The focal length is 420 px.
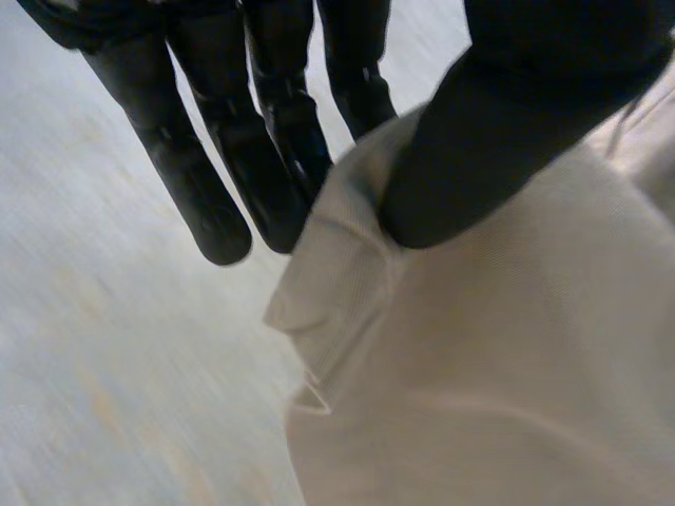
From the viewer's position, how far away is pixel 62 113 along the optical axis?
709 millimetres

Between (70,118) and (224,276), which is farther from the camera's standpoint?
(70,118)

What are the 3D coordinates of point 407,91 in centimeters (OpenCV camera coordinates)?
(13.0, -31.1, 77.5)

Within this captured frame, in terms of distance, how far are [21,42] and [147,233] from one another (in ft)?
1.642

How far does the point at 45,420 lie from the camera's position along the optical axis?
0.505 metres

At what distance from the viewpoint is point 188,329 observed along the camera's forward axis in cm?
56.0

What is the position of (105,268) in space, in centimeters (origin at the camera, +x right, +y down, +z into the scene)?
(-33.5, 1.7, 59.2)

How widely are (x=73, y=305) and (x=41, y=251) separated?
0.346ft

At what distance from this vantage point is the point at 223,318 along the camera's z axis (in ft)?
1.869

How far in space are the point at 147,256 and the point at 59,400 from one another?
21.3cm

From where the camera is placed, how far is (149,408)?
1.691 ft

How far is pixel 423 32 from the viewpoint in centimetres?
85.0

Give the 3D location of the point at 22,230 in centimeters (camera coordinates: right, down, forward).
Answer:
(-47.2, -3.9, 61.2)

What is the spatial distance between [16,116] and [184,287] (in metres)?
0.451

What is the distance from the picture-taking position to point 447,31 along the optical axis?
33.70 inches

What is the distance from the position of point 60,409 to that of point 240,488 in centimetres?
24.7

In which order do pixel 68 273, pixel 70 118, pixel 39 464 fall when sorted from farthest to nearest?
pixel 70 118 > pixel 68 273 > pixel 39 464

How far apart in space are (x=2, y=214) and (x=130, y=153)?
205mm

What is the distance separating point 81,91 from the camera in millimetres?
732

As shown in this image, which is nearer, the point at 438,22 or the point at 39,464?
the point at 39,464

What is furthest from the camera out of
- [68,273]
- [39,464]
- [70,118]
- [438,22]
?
[438,22]

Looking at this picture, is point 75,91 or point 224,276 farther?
point 75,91

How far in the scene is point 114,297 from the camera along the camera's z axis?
57.4cm
